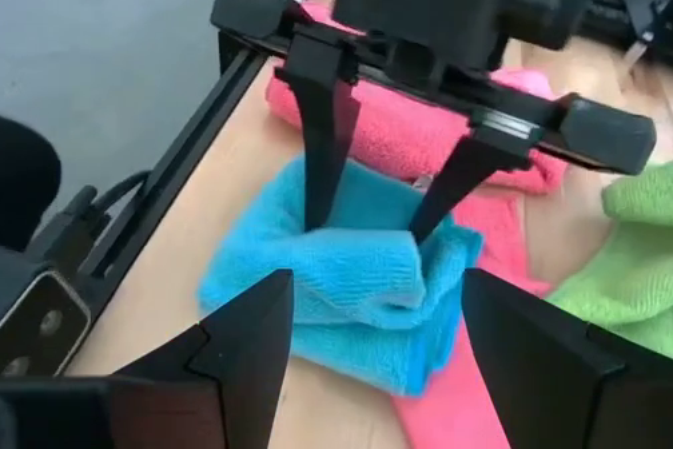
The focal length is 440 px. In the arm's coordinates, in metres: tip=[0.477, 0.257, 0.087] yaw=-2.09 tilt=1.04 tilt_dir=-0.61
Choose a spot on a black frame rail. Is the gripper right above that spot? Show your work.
Black frame rail: pixel (175, 169)
Going straight down, the gripper lands at: (331, 397)
Error right in the image ≈ -0.093 m
Error up in the image ≈ 0.118 m
Image right, in the arm's axes = (cos(yaw), sin(yaw)) = (cos(-2.09), sin(-2.09)) = (-0.496, -0.868)
Image up, in the arm's axes = (-sin(yaw), cos(yaw)) = (0.868, -0.496)
Move = error right × image right + error up × image up = -0.093 × (-0.496, -0.868) + 0.118 × (0.868, -0.496) = (0.149, 0.022) m
Target = tip + move = (0.477, 0.257) + (0.149, 0.022) = (0.626, 0.279) m
Distance to move = √(0.149² + 0.022²) = 0.151 m
Lined up (within 0.02 m)? 0.151 ≥ 0.02, so no
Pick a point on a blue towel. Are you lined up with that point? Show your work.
Blue towel: pixel (367, 254)
Going straight down, the gripper lands at: (331, 397)
Error right in the image ≈ 0.005 m
Error up in the image ≈ 0.036 m
Image right, in the arm's axes = (cos(yaw), sin(yaw)) = (cos(-2.09), sin(-2.09)) = (-0.496, -0.868)
Image up, in the arm's axes = (-sin(yaw), cos(yaw)) = (0.868, -0.496)
Move = error right × image right + error up × image up = 0.005 × (-0.496, -0.868) + 0.036 × (0.868, -0.496) = (0.029, -0.022) m
Target = tip + move = (0.477, 0.257) + (0.029, -0.022) = (0.506, 0.235) m
Distance to move = √(0.029² + (-0.022)²) = 0.036 m
Lined up (within 0.02 m)? 0.036 ≥ 0.02, so no
